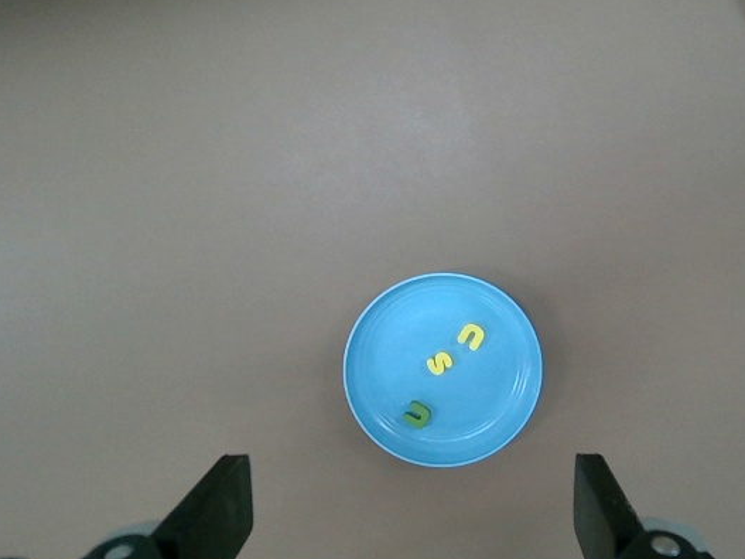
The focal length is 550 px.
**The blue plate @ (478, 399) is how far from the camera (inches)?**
Roughly 22.3 inches.

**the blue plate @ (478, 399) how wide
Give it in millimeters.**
I'd say 197 millimeters.

